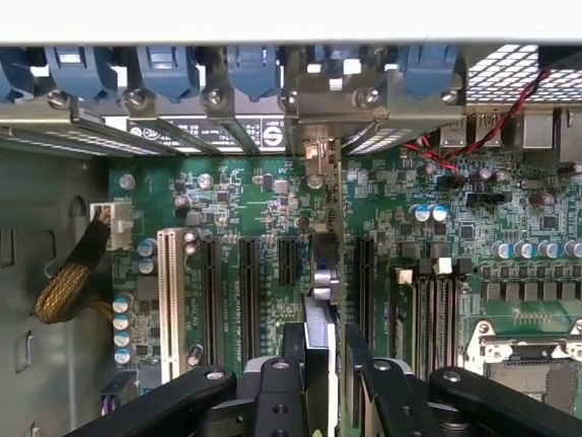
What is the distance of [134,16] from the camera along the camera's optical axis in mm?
60

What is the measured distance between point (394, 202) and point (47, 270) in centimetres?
16.9

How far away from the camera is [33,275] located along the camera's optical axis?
16.2cm

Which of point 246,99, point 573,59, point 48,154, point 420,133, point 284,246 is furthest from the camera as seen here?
point 284,246

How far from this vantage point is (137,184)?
21.3 centimetres

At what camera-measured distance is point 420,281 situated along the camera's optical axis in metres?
0.209

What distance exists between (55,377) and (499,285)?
221mm

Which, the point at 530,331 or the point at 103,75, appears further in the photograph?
the point at 530,331

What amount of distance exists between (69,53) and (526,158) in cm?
21.2

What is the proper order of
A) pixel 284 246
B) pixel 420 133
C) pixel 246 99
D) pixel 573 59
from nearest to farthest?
pixel 573 59 → pixel 246 99 → pixel 420 133 → pixel 284 246

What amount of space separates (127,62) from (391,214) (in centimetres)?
15.5

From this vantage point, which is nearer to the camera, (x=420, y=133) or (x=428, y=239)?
(x=420, y=133)

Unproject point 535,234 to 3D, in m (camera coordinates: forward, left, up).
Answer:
(0.216, -0.134, -0.009)

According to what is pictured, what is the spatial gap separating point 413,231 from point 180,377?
15.2 cm

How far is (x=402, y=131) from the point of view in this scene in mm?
123

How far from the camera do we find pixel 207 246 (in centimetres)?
20.9

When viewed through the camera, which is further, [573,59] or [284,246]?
[284,246]

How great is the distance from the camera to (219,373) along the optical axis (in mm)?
104

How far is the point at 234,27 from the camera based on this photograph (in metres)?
0.061

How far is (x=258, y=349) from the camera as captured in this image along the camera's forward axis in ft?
0.711

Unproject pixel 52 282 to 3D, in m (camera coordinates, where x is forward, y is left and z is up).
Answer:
(0.147, 0.089, -0.024)

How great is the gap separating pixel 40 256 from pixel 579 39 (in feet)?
0.619

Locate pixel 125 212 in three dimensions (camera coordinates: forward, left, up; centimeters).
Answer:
(20.4, 8.5, 0.3)
